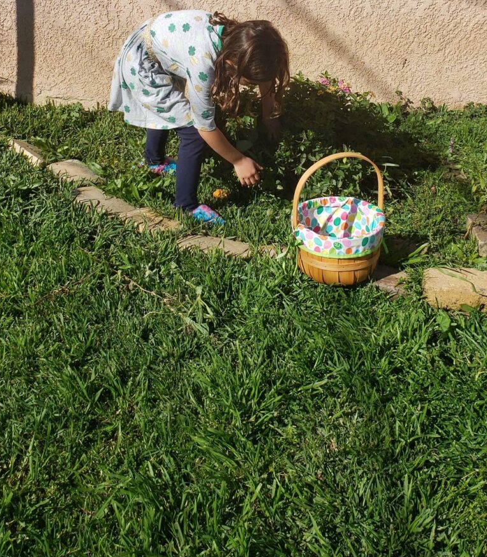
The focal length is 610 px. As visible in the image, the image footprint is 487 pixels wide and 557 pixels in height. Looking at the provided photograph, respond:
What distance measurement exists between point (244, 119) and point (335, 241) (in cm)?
142

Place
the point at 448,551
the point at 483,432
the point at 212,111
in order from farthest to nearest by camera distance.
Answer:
the point at 212,111 → the point at 483,432 → the point at 448,551

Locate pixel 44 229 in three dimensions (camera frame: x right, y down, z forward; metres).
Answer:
(-1.03, -0.25, 3.11)

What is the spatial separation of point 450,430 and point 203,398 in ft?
2.97

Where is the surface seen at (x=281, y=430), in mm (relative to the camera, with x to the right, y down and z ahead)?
(139, 551, 2213)

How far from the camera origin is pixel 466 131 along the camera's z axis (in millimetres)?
4459

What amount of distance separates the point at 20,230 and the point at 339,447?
6.45 feet

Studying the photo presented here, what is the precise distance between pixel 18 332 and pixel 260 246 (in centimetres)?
130

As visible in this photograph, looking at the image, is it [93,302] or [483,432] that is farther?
[93,302]

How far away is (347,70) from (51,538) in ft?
13.2

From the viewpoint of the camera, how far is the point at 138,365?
244cm

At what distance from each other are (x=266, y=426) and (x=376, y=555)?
589 mm

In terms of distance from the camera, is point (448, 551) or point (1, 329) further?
point (1, 329)

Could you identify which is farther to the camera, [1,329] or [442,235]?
[442,235]

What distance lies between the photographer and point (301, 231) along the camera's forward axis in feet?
8.99

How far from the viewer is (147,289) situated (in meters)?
2.85

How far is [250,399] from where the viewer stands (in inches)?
89.8

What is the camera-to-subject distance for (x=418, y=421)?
2188 millimetres

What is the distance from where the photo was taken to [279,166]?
3.60 meters

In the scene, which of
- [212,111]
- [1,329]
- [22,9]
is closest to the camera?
[1,329]

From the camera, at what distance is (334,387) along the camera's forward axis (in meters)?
2.36

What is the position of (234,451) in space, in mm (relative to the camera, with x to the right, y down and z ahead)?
(-30, 593, 2100)

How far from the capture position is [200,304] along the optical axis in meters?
2.69
